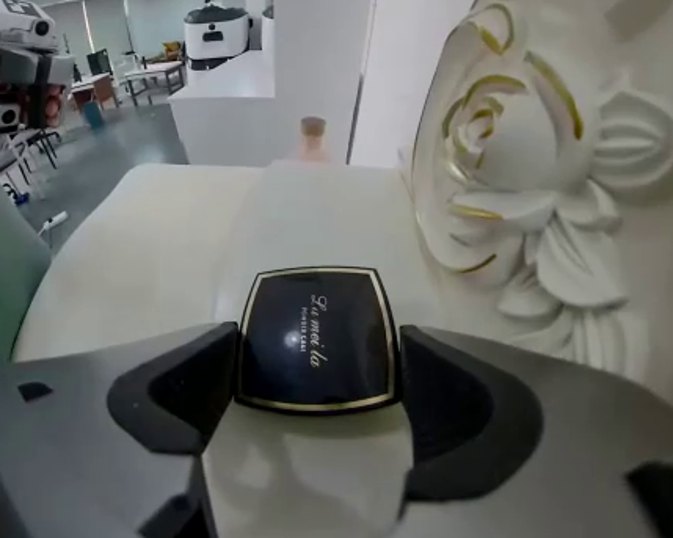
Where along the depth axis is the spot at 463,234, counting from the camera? 10.4 centimeters or so.
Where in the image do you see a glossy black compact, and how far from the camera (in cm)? 317,339, 10.9 centimeters
